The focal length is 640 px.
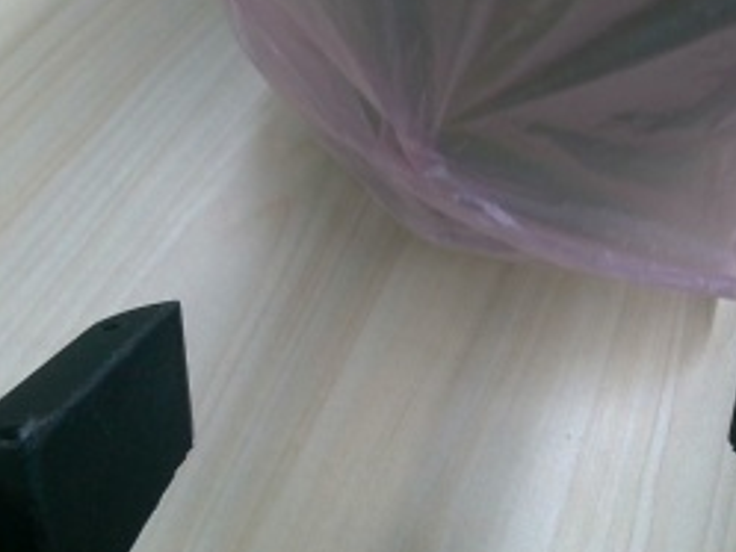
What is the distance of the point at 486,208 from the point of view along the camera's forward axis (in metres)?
0.17

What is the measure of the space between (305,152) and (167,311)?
17.3cm

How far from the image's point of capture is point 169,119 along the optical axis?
0.853 feet

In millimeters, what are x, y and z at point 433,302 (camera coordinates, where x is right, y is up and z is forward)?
(23, -9, 228)

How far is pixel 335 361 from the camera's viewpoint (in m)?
0.22

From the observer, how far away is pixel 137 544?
187mm

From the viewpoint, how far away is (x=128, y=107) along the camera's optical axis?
0.861 ft

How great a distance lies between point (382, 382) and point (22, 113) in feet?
0.58

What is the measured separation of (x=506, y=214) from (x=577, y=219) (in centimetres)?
2.4

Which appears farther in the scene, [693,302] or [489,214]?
[693,302]

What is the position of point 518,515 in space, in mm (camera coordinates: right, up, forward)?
(47, -74, 195)

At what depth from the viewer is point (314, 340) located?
0.22m

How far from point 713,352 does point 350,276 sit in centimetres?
13.3

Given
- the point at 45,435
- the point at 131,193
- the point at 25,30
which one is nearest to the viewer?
the point at 45,435

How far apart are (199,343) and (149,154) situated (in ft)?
0.27

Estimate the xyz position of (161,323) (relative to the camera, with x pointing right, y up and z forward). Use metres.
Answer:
(-0.028, -0.006, 0.089)

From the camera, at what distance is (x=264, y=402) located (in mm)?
208

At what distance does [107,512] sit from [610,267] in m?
0.15

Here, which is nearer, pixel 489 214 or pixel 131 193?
pixel 489 214

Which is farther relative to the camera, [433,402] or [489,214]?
[433,402]

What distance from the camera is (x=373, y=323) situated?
0.731 feet

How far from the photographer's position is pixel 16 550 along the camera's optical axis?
64 millimetres

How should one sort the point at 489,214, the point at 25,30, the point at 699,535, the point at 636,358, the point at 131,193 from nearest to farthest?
the point at 489,214 → the point at 699,535 → the point at 636,358 → the point at 131,193 → the point at 25,30
